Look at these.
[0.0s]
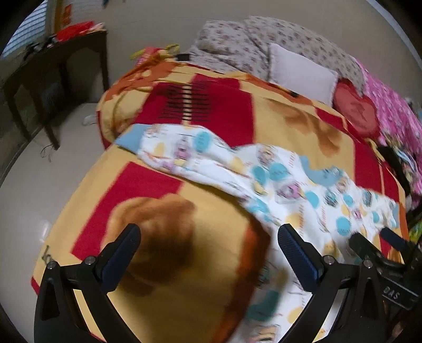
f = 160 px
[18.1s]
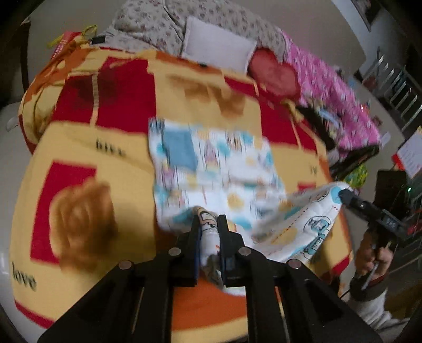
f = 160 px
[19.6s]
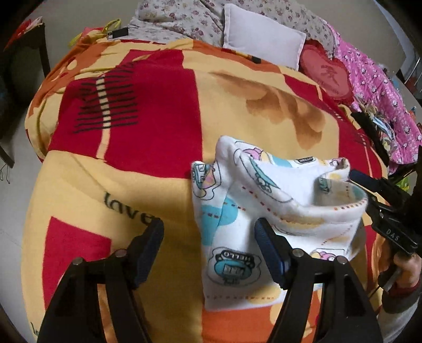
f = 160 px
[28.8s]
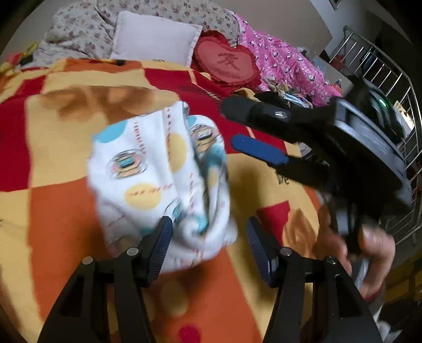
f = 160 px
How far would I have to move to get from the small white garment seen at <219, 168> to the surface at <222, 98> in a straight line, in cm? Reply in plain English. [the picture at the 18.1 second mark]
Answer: 17.5 cm
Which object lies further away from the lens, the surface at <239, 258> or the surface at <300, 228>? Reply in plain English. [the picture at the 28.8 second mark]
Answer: The surface at <300, 228>, it's more distant.
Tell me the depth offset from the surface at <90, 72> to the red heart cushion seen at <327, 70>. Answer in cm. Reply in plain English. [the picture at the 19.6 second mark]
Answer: 31.4 cm farther.
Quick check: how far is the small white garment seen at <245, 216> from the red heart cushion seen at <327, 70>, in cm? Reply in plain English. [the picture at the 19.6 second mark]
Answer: My estimate is 90.4 cm.
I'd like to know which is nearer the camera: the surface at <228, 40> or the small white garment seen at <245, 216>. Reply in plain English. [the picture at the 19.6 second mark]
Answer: The small white garment seen at <245, 216>.
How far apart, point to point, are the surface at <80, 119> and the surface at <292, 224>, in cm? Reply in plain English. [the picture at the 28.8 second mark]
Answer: About 38.7 cm apart.
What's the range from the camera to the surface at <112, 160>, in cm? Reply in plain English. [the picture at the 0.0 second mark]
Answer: I'd estimate 21.3 cm.
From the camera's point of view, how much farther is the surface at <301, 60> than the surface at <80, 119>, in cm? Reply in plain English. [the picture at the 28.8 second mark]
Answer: Estimated 61.3 cm.
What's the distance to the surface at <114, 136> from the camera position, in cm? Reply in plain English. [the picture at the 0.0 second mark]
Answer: Roughly 38.6 cm.
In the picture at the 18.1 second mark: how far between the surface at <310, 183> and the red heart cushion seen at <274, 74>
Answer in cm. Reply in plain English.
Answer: Around 74.2 cm.
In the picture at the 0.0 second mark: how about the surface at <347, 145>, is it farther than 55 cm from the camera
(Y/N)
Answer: N
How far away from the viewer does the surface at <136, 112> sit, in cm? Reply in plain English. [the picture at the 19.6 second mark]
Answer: The surface at <136, 112> sits about 18.0 cm away.
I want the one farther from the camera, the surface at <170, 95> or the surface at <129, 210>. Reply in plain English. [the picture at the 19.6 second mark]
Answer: Farther: the surface at <170, 95>
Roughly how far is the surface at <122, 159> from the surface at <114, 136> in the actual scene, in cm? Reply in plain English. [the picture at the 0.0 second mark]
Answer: Just about 23.2 cm.
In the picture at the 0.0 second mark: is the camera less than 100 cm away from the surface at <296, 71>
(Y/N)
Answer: Y
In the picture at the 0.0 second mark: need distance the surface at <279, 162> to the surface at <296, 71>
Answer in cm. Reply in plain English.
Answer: Approximately 68.1 cm.
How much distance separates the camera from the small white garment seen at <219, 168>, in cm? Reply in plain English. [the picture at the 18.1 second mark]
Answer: Roughly 24.5 cm from the viewpoint.
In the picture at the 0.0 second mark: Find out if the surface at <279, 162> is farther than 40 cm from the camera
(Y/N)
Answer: N
